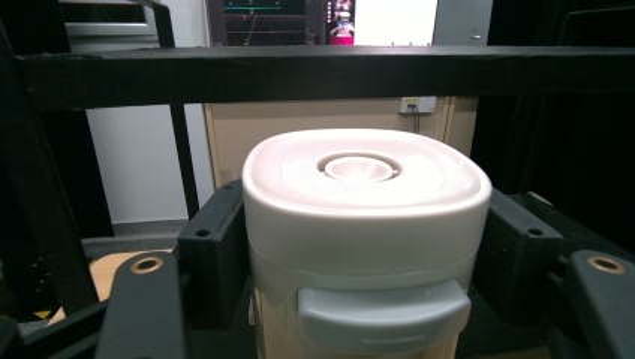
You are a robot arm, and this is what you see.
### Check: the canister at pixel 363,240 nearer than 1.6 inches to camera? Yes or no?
no

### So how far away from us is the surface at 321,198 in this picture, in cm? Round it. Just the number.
7

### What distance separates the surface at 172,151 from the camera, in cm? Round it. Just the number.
150

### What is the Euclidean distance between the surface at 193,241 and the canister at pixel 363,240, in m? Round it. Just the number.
0.04

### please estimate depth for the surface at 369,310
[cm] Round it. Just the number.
6

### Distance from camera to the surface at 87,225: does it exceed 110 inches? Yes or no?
no

